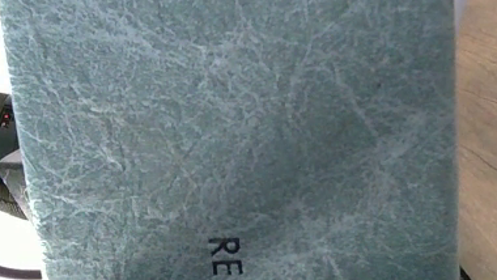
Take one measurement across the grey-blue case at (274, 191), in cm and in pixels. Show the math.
Physical size ≈ 6.3 cm
Edges: (28, 196), (456, 189)
Apparent size = sqrt((456 - 28)^2 + (196 - 189)^2) = 428 px
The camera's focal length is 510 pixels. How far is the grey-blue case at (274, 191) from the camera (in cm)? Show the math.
Depth = focal length * physical size / apparent size = 510 * 6.3 / 428 = 7.5 cm
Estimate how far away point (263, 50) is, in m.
0.07
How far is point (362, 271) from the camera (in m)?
0.07
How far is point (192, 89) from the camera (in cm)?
7.2
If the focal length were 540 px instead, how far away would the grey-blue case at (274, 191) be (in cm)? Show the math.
Depth = focal length * physical size / apparent size = 540 * 6.3 / 428 = 7.9 cm
